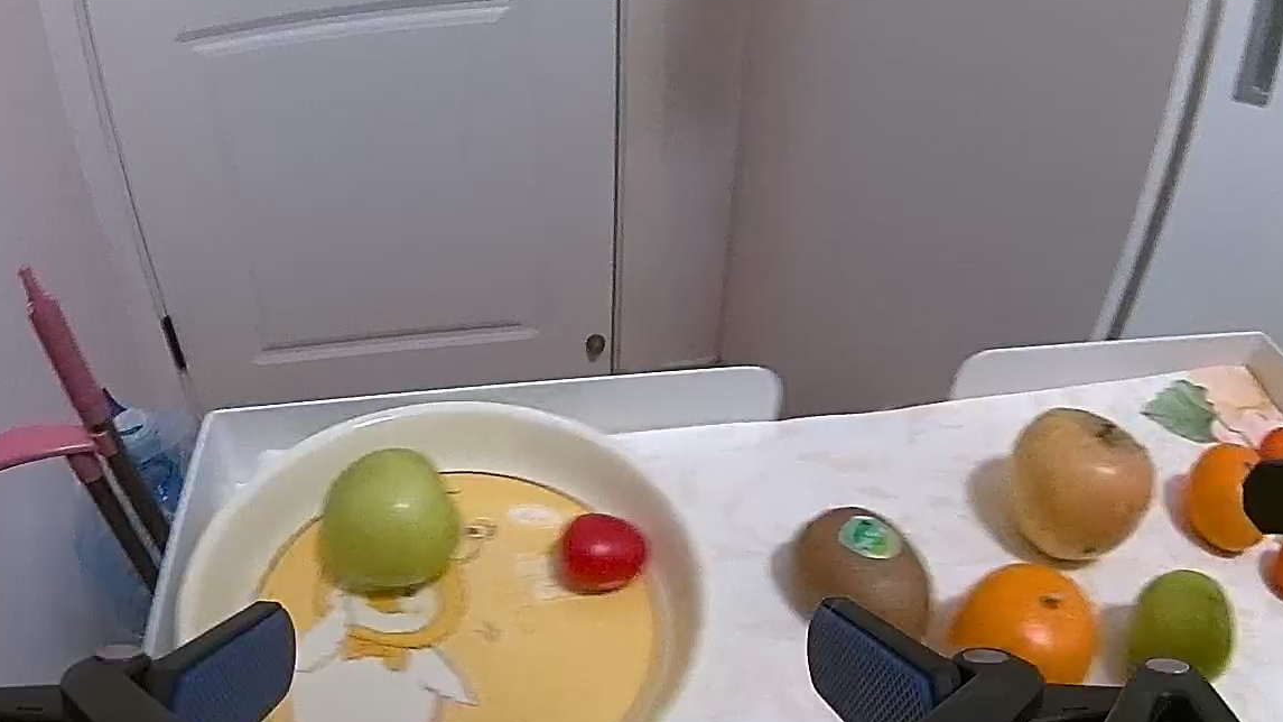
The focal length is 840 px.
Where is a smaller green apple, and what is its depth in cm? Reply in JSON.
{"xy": [1182, 625], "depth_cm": 25.8}
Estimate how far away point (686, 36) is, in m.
1.107
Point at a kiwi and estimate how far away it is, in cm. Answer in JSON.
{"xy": [863, 571], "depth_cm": 30.1}
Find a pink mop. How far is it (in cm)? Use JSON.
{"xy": [68, 369], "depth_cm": 44.5}
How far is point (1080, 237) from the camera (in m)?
0.505
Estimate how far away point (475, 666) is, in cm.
30.5
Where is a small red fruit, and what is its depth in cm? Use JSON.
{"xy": [603, 552], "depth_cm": 32.0}
